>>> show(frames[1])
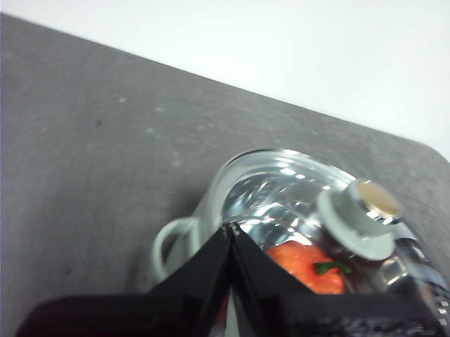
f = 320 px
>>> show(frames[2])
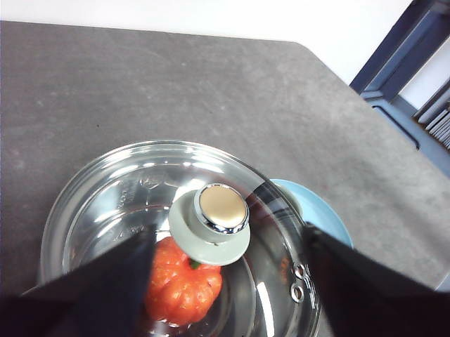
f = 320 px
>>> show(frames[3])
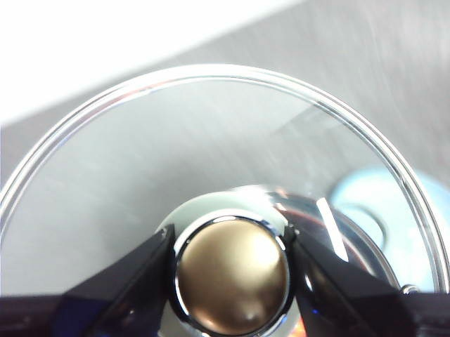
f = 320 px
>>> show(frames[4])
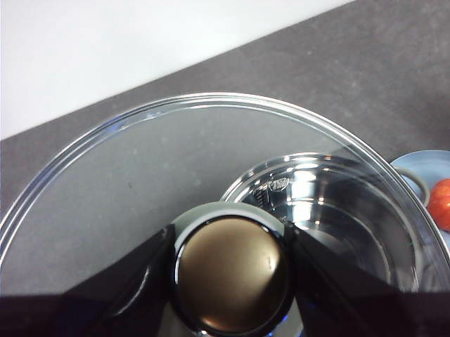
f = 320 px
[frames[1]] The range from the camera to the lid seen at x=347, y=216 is ten inches.
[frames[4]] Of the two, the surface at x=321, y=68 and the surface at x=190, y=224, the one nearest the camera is the surface at x=190, y=224.
